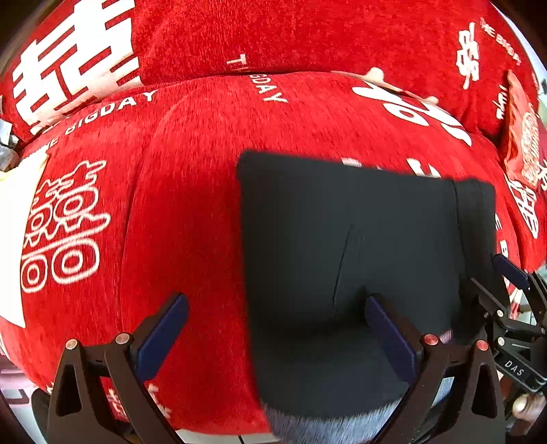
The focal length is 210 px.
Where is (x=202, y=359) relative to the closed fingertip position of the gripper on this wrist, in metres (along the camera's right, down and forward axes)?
(-0.060, 0.069, 0.014)

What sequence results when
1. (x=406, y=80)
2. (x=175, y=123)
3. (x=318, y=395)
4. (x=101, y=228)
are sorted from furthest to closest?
(x=406, y=80)
(x=175, y=123)
(x=101, y=228)
(x=318, y=395)

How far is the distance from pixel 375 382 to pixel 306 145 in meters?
0.230

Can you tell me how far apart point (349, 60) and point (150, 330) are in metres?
0.444

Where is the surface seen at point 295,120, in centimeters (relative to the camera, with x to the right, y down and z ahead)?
(2.5, -14.4, 24.2)

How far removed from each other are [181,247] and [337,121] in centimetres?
24.7

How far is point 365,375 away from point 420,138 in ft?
1.177

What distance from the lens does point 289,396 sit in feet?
0.348

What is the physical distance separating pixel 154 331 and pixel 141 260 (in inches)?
4.99

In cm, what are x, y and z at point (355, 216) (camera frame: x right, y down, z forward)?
(4.5, -0.9, 11.4)

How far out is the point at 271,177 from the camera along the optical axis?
0.127m

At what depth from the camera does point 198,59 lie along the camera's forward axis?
244 mm

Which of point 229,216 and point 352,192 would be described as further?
point 229,216

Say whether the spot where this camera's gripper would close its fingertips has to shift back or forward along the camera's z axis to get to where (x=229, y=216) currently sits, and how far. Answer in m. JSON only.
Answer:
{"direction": "forward", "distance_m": 0.051}

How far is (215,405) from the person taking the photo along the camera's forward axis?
133 millimetres

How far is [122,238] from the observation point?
7.23 inches

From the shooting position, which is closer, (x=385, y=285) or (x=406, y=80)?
(x=385, y=285)

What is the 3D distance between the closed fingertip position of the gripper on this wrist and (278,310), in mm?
18

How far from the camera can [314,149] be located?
0.219 m

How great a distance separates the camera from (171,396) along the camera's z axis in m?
0.131

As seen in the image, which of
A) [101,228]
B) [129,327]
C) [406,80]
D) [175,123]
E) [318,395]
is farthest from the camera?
[406,80]

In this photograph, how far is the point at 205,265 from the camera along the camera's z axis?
169 mm

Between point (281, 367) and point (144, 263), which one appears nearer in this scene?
point (281, 367)

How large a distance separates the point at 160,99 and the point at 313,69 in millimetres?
275

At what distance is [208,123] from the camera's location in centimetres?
23.4

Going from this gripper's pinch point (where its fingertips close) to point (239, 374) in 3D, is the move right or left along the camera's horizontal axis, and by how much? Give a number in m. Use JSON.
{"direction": "left", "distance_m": 0.029}

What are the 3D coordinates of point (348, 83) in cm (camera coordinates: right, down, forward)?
(13.4, -27.7, 30.1)
